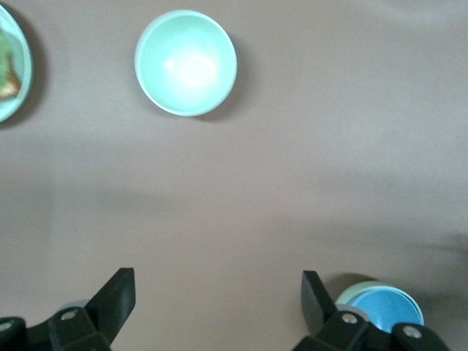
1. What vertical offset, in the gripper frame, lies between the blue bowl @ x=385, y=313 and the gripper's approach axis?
173mm down
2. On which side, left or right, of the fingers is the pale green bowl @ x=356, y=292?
right
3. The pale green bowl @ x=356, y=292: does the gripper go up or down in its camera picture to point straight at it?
down
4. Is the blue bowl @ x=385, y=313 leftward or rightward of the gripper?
right
